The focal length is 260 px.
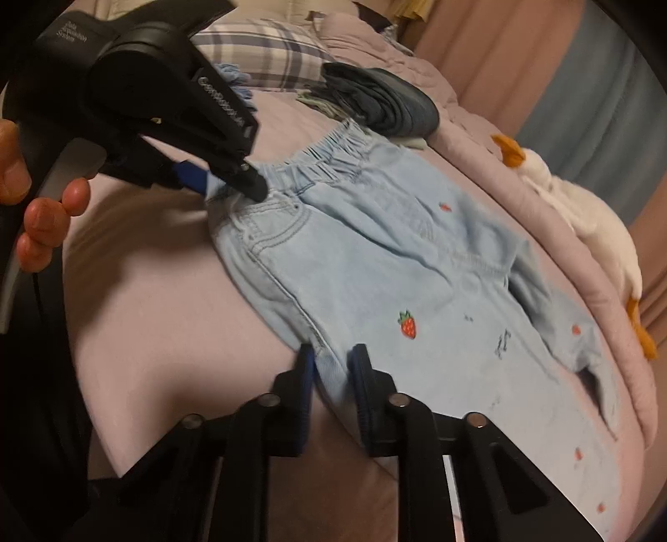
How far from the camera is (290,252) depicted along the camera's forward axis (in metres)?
0.159

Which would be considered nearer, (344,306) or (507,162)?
(344,306)

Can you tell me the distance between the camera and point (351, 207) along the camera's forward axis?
0.202 m

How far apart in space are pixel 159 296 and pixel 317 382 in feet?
0.343

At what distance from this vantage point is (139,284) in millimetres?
125

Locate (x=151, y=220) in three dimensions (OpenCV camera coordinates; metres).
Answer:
(-0.138, -0.049, 0.153)

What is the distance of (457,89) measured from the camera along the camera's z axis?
90.4 cm

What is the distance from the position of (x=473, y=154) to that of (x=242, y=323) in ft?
1.995

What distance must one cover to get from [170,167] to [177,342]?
0.109 meters

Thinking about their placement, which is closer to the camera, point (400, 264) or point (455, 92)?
point (400, 264)

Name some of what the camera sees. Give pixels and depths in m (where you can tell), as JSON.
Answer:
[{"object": "dark folded clothes", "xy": [387, 104], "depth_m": 0.378}, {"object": "light-blue strawberry pants", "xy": [374, 267], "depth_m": 0.180}, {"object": "toy duck", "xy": [583, 213]}, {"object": "pink bed", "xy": [166, 312], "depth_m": 0.124}]

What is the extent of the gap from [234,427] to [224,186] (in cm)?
15.4

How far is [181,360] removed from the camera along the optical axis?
0.368 feet

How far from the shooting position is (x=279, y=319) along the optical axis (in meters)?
0.141

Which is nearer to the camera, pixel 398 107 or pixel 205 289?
pixel 205 289

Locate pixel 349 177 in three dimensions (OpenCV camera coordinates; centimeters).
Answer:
(1.3, -10.2, 23.1)

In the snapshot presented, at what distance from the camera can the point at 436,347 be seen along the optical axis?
0.539ft

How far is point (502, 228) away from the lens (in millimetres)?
216
